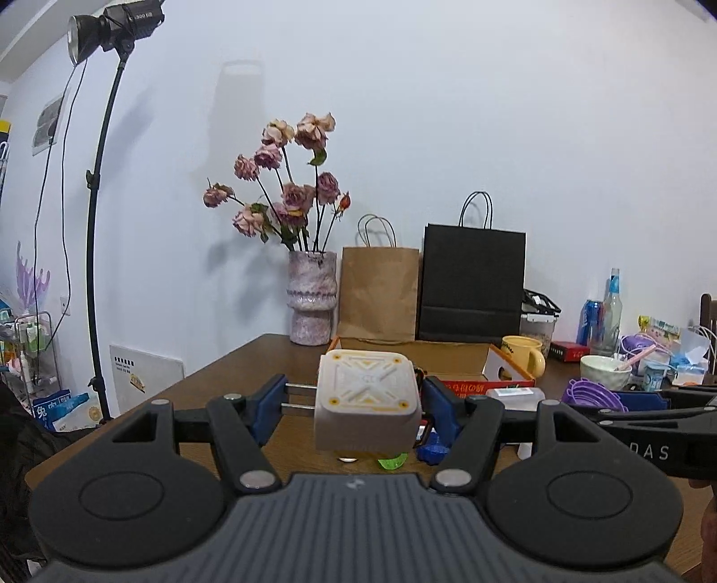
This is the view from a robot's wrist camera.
- For the point at (x=534, y=404) and the white block located at (x=369, y=399), which is farther from the camera?
[A] the point at (x=534, y=404) [B] the white block located at (x=369, y=399)
- [A]
- Depth to the point at (x=514, y=79), please.
[A] 52 centimeters [B] 77 centimeters
- [B]
- What's the range from the camera to the point at (x=101, y=323)?
[A] 110 centimeters [B] 228 centimeters
- [A]
- Range to the point at (x=143, y=250)?
[A] 49 centimeters [B] 103 centimeters
- [B]
